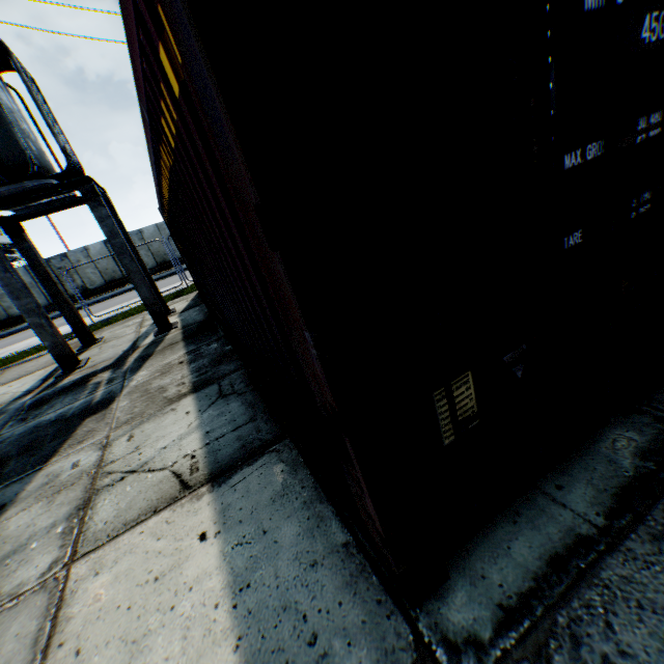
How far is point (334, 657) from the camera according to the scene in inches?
61.0

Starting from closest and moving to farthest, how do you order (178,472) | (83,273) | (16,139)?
1. (178,472)
2. (16,139)
3. (83,273)

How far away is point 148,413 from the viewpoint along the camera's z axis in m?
4.44

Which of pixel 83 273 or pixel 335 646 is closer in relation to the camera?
pixel 335 646

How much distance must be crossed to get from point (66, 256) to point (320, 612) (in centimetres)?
2876

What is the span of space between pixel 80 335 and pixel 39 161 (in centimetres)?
448

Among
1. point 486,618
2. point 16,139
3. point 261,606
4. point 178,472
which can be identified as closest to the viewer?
point 486,618

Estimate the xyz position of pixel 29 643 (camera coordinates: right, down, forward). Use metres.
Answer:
(-1.88, 1.94, 2.06)

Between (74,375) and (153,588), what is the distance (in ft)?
22.4

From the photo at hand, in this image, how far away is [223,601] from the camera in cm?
194

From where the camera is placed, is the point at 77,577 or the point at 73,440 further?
the point at 73,440

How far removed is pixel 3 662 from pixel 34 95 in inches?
356

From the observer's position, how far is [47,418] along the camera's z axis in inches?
213

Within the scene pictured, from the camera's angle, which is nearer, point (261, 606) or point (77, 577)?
point (261, 606)

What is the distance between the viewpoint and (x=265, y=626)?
1754 mm

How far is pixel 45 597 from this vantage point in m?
2.34

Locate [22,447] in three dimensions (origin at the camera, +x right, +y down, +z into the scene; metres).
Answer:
(-4.38, 1.63, 4.69)

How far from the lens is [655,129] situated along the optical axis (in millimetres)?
1678

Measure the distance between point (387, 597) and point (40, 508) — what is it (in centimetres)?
354

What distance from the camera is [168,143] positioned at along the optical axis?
236cm

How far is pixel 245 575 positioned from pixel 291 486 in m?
0.64

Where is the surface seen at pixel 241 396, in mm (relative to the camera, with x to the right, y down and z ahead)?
(-1114, 796, 4074)

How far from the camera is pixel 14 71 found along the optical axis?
7398 millimetres
